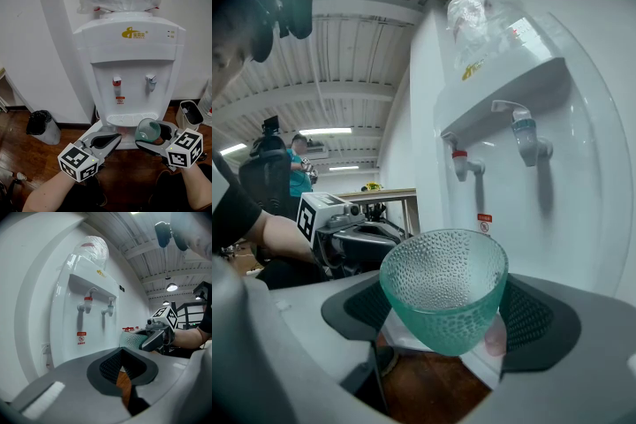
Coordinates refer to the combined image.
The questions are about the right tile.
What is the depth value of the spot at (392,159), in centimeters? 293.9 centimeters
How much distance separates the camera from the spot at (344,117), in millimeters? 2740 millimeters
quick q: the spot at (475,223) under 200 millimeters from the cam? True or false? False
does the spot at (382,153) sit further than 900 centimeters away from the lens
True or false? False
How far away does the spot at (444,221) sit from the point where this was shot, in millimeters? 299 millimeters
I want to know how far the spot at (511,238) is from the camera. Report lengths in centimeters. 17.5 centimeters
